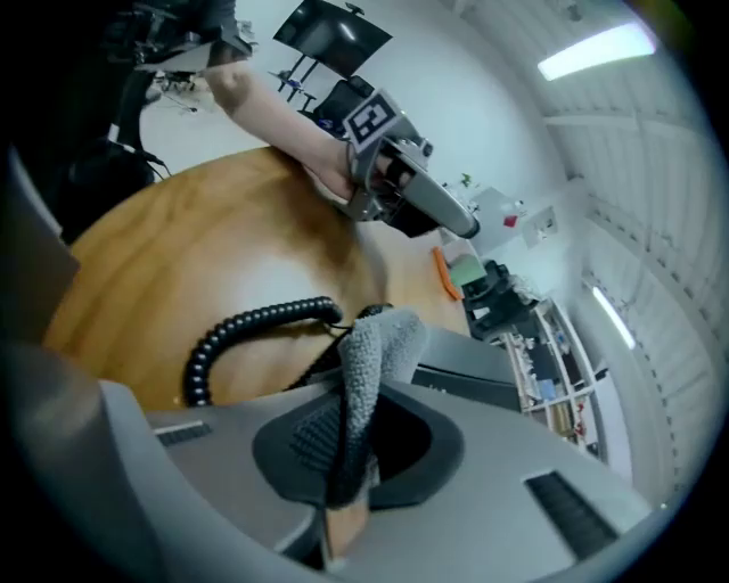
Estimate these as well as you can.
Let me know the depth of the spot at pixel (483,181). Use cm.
It's about 176.1 centimeters away.
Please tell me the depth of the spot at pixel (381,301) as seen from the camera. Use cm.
It's about 21.2 centimeters away.
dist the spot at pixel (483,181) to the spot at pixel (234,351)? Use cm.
They're about 276.8 centimeters apart.
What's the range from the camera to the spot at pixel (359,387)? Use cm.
Its depth is about 8.0 centimeters.
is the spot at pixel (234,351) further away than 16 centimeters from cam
Nope
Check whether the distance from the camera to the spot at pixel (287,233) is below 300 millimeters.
Yep
